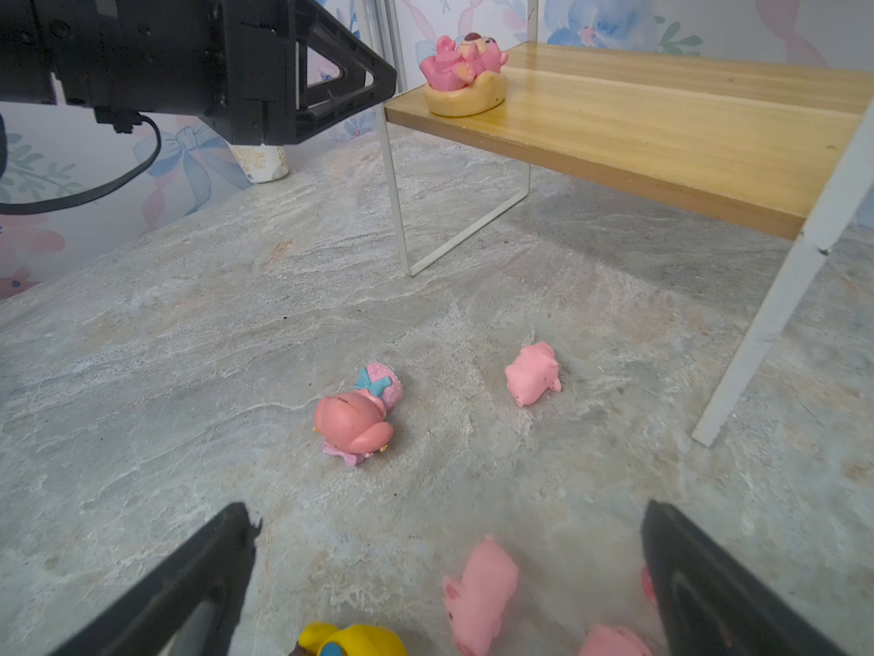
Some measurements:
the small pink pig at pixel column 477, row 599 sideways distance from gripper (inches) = 0.4 to the right
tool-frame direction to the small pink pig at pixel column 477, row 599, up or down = down
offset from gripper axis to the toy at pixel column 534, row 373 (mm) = 54 to the right / 87 down
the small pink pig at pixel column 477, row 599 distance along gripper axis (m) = 0.050
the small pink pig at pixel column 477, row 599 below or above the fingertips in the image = below
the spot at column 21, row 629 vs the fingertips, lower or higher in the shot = lower
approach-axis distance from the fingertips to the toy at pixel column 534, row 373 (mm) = 172
